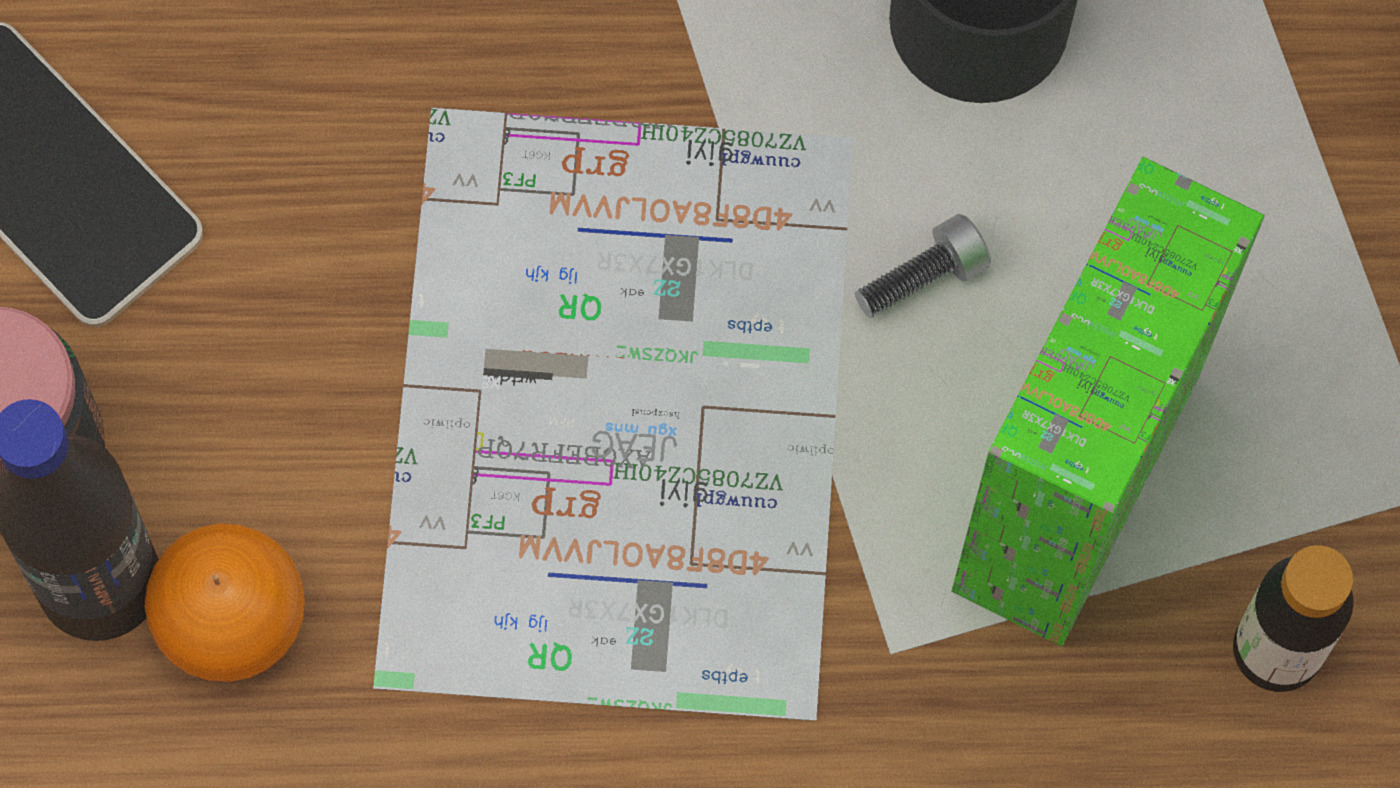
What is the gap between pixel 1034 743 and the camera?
6.221 ft

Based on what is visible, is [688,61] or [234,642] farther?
[688,61]

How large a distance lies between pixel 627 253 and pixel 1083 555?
0.319m

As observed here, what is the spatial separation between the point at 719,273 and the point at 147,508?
0.985ft

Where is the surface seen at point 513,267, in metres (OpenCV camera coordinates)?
(-0.091, -0.062, 1.966)

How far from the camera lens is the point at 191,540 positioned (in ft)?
6.108

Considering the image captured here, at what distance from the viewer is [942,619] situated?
1913mm

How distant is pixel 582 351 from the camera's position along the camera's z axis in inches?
76.89

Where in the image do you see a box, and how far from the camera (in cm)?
(1102, 399), 171.2 cm

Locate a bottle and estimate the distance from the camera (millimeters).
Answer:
(72, 525), 1758 millimeters

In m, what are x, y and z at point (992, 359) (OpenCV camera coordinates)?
(0.142, -0.017, 1.954)

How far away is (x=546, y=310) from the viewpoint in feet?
6.429

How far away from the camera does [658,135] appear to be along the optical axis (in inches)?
78.30

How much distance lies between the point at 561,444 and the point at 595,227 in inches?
4.45

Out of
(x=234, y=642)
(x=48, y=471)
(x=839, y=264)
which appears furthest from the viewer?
(x=839, y=264)

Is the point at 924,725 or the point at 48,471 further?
the point at 924,725

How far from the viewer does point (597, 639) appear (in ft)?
6.259

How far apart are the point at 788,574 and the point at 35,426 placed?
1.308ft

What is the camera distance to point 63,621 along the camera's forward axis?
188.2cm
